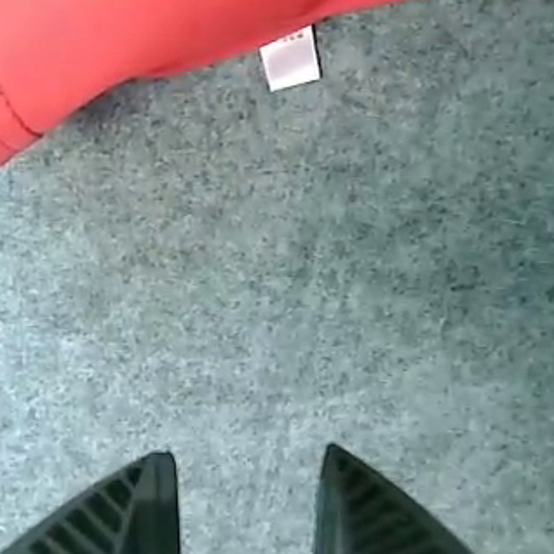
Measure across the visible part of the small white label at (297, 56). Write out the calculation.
Actual span ≈ 1.5 cm
Opposite edges: (264, 65), (318, 52)
Span in the image = √((318 − 264)² + (65 − 52)²) = 56 px
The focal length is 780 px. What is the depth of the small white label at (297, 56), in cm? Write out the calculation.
Distance = focal length × actual span ÷ span in the image = 780 × 1.5 ÷ 56 = 20.9 cm
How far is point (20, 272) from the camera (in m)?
0.227
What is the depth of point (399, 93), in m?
0.212
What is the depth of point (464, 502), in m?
0.222
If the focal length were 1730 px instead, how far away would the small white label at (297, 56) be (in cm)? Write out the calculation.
Distance = focal length × actual span ÷ span in the image = 1730 × 1.5 ÷ 56 = 46.3 cm
